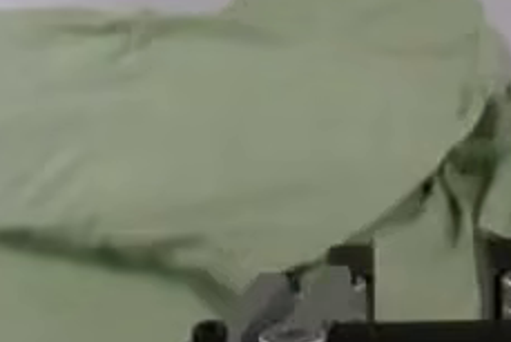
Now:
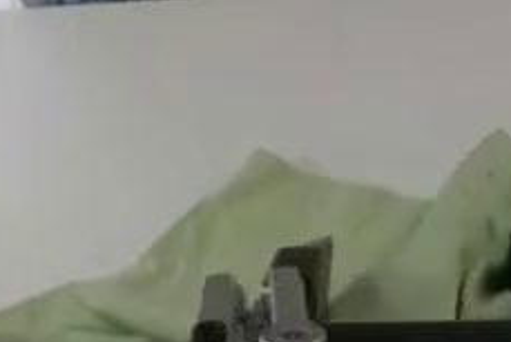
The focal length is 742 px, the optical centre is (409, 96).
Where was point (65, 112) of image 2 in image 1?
out of view
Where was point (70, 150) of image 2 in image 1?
out of view
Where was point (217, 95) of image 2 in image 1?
out of view
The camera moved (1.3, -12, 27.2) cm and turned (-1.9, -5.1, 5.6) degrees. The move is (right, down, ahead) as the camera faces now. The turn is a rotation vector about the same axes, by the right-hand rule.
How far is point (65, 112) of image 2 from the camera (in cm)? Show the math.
In image 1: out of view, so can't triangulate
Depth ≈ 39.4 cm
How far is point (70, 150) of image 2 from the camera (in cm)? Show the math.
In image 1: out of view, so can't triangulate
Depth ≈ 36.2 cm
